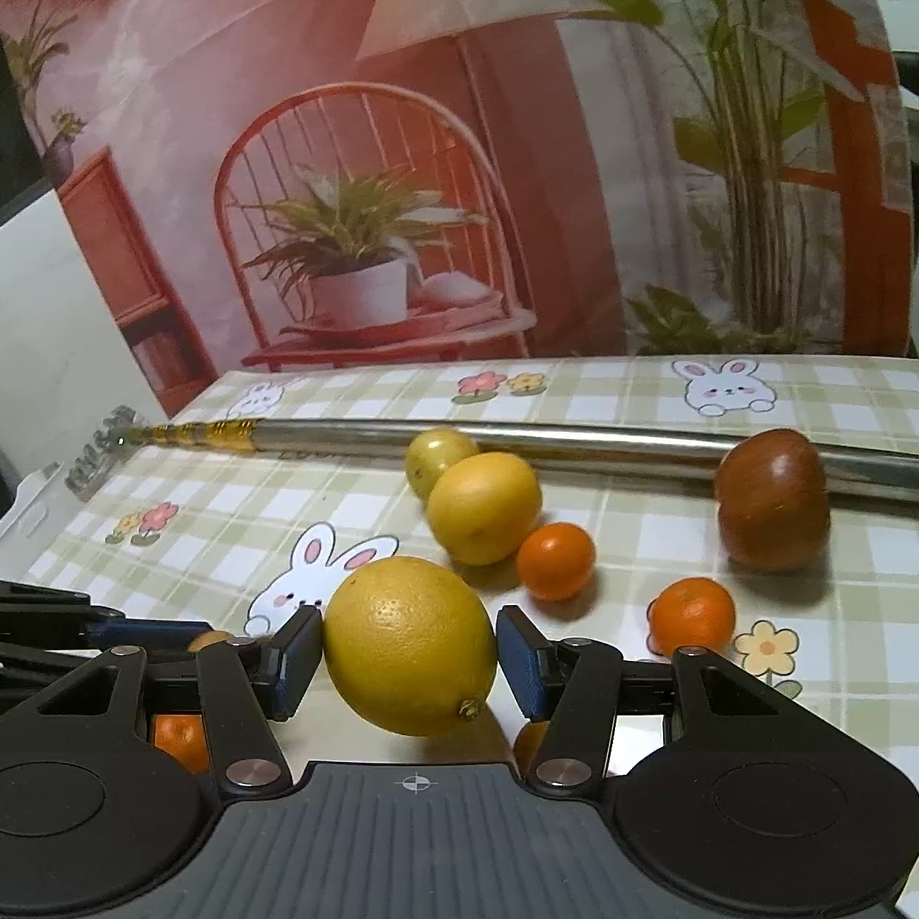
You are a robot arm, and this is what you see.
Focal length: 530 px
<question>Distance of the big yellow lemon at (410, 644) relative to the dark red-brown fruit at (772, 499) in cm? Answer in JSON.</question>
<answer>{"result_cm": 16.5}</answer>
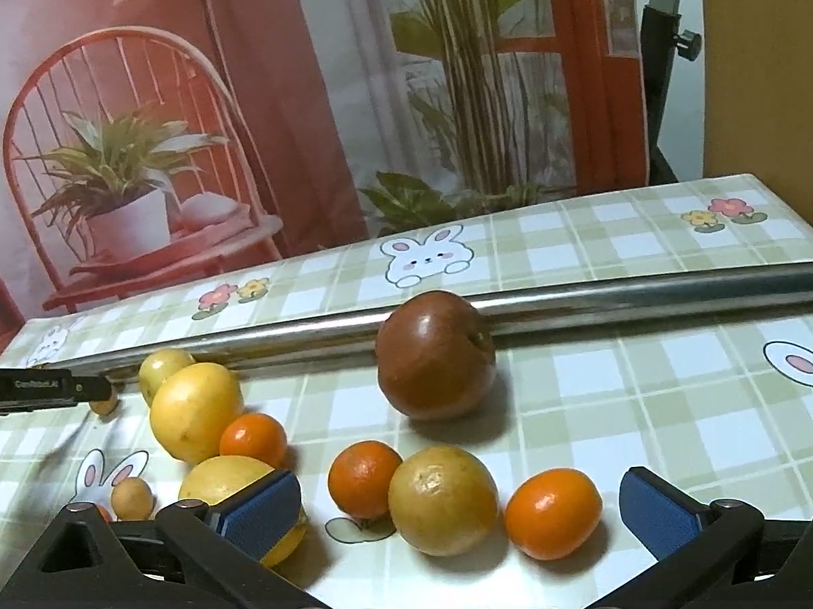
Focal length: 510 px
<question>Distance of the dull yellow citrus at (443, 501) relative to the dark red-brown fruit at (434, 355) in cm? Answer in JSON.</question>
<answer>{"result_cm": 7.1}</answer>
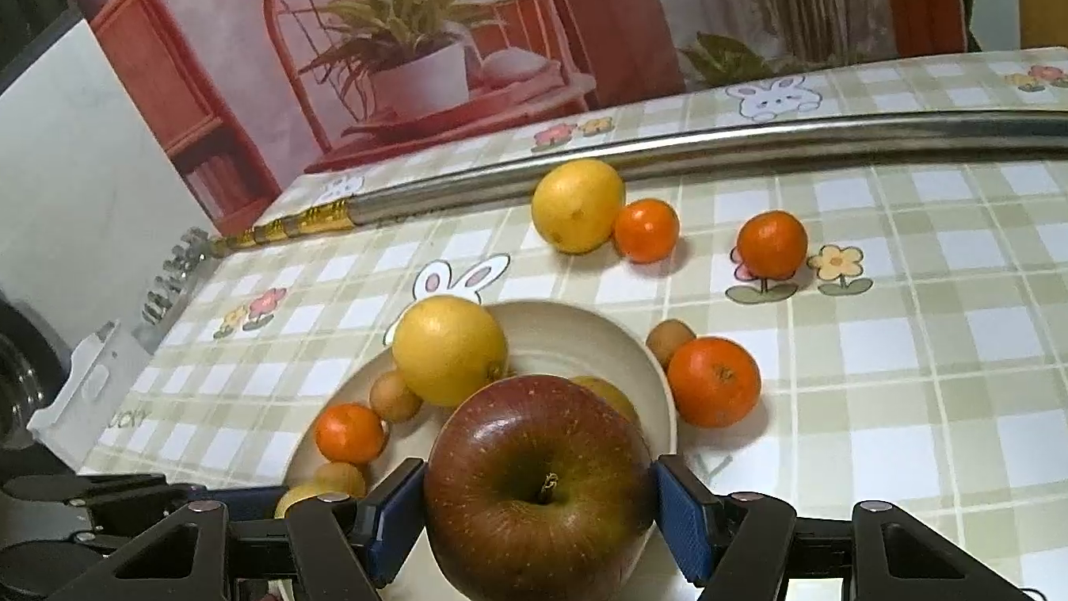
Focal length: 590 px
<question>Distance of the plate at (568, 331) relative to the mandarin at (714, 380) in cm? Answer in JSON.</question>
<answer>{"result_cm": 8.9}</answer>
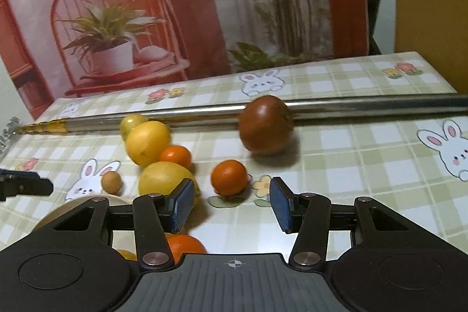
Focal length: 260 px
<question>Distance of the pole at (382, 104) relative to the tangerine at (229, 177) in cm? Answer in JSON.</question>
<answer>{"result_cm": 20.5}</answer>
